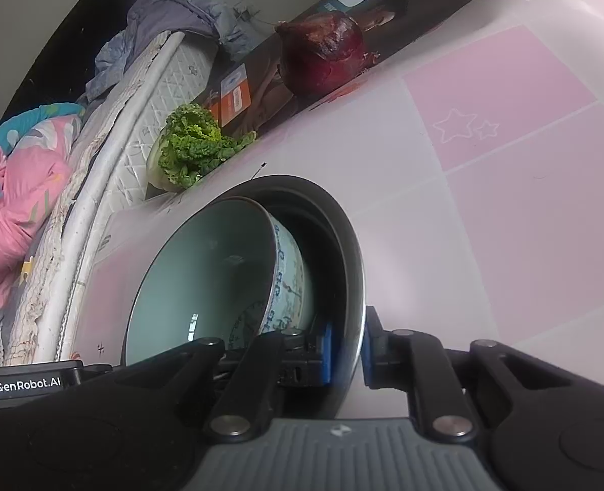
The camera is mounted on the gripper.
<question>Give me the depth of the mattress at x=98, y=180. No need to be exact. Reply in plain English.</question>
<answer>Depth: 662 millimeters.</answer>
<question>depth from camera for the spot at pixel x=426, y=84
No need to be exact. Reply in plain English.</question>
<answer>Roughly 231 millimeters.</answer>
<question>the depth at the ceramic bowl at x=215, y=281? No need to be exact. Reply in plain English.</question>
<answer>Maybe 200 millimeters.</answer>
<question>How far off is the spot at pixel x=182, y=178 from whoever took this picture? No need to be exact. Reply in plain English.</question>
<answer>Maybe 418 millimeters.</answer>
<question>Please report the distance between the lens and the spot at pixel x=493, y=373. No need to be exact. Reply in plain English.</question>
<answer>It's about 70 millimeters away.</answer>
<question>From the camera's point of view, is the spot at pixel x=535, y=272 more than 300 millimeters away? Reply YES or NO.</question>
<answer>NO</answer>
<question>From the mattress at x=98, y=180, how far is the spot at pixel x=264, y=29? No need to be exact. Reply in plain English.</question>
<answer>approx 1169 millimeters</answer>
